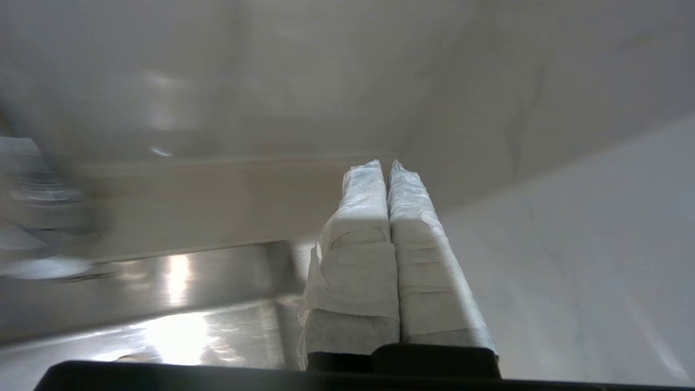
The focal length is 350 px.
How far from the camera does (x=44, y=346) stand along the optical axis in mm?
498

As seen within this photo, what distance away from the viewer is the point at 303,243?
483 mm

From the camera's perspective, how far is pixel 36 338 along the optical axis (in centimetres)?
49.2

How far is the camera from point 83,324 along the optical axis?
507 mm
